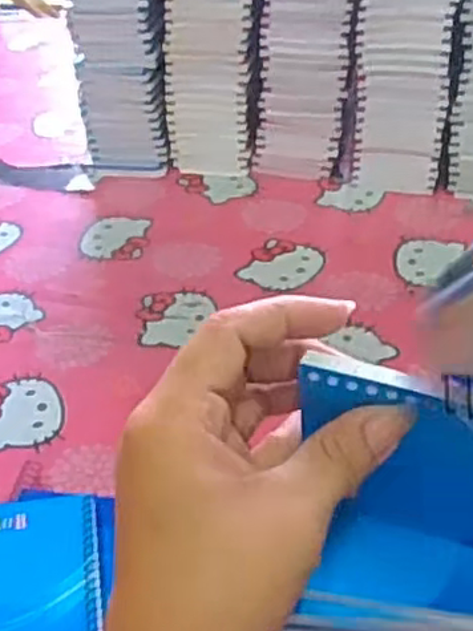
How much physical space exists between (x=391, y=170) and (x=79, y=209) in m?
0.339

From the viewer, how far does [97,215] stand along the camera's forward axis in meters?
0.894

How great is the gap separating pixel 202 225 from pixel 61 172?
0.208 metres

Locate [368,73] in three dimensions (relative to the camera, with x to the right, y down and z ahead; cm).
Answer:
(13.2, -24.1, 83.1)

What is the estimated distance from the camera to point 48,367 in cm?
71.2

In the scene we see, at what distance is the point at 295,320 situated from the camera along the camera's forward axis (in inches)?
10.49

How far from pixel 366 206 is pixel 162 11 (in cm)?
29.4

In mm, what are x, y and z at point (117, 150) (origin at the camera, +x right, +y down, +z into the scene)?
(-137, -190, 954)

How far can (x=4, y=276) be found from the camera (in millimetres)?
823

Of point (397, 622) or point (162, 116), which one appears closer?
point (397, 622)

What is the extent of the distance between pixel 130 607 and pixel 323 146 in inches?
29.27

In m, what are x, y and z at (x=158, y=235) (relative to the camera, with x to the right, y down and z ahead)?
(-0.081, -0.083, 0.865)

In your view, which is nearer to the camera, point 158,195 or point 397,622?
point 397,622

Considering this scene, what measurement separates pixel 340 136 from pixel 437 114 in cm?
10.7

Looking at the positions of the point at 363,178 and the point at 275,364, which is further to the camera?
the point at 363,178

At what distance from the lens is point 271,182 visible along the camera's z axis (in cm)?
93.0

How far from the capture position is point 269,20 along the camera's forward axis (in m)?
0.843

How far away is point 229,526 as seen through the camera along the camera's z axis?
0.224 metres

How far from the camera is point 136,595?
0.233 meters

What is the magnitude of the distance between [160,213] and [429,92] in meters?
0.304

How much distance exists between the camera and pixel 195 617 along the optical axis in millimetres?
218

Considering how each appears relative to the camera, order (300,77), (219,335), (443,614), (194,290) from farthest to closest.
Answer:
(300,77) > (194,290) > (443,614) > (219,335)

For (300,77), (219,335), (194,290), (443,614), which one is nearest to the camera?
(219,335)
